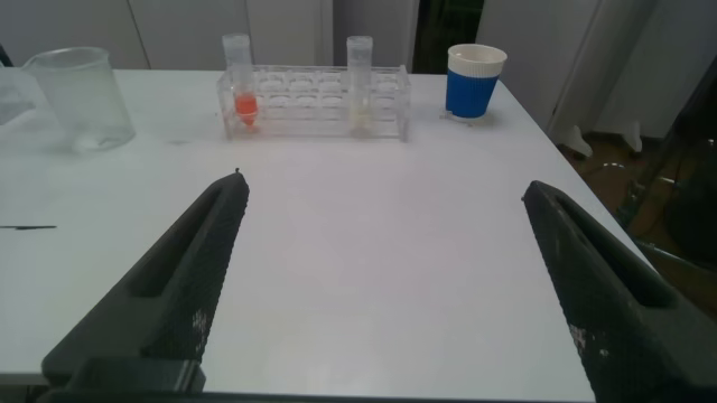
Need depth of point (x=701, y=128) from the camera. Tell me briefly. Roughly 896 millimeters from the viewpoint.
distance camera point (x=410, y=386)
Tell me briefly. About 241 millimeters.
Determine whether point (x=345, y=268) or point (x=344, y=122) is closer to the camera. Tell me briefly. It looks like point (x=345, y=268) is nearer.
